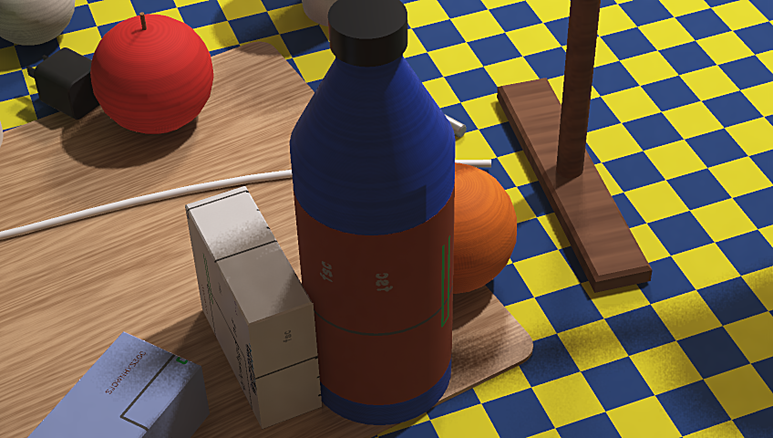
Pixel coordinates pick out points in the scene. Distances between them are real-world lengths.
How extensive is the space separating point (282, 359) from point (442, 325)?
7.3 cm

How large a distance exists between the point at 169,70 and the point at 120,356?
0.616 feet

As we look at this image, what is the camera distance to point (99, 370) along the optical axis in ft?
2.05

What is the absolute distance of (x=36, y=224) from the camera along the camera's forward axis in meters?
0.74

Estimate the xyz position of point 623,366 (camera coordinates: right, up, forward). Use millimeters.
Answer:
(114, -71, 671)

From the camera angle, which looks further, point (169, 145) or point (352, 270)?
point (169, 145)

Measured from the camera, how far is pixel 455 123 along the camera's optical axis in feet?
2.59

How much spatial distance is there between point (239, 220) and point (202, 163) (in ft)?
0.48

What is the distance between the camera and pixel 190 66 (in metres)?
0.76

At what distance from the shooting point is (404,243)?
565 mm

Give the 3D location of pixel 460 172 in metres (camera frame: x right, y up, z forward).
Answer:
(0.036, 0.022, 0.679)

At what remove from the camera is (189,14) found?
2.896 feet

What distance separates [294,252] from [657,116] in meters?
0.23

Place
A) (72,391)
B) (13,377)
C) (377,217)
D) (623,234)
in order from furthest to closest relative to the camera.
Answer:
(623,234) > (13,377) > (72,391) > (377,217)

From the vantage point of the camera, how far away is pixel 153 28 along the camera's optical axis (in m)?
0.76

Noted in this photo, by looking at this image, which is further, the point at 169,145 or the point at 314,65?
the point at 314,65

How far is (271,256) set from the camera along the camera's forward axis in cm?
62.2
